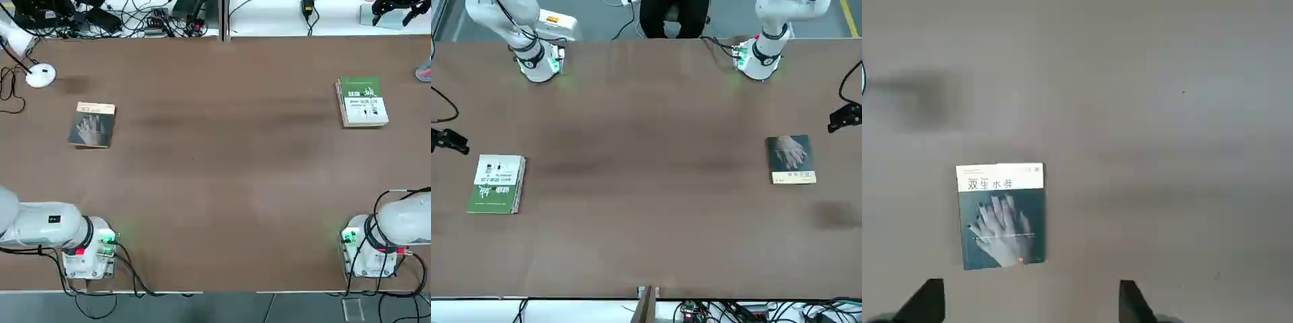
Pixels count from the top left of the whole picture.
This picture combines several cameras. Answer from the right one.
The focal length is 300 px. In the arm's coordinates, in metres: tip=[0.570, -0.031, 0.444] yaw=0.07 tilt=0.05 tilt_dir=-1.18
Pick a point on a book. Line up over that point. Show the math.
Book: pixel (1003, 216)
Where the gripper would land: (1045, 174)
Gap right in the picture: about -0.084 m
Gap up in the picture: about -0.078 m
Picture right, in the arm's axes = (cos(yaw), sin(yaw)) = (cos(0.07), sin(0.07)) = (0.998, 0.070)
Picture up, in the arm's axes = (-sin(yaw), cos(yaw)) = (-0.070, 0.998)
Move = gap right * picture right + gap up * picture up = -0.084 * (0.998, 0.070) + (-0.078) * (-0.070, 0.998) = (-0.078, -0.084) m
Goal = tip + move = (0.570, -0.031) + (-0.078, -0.084) = (0.492, -0.115) m
Distance to move = sqrt((-0.078)^2 + (-0.084)^2) = 0.115 m
Lined up to begin with (within 0.02 m)? 0.115 >= 0.02, so no
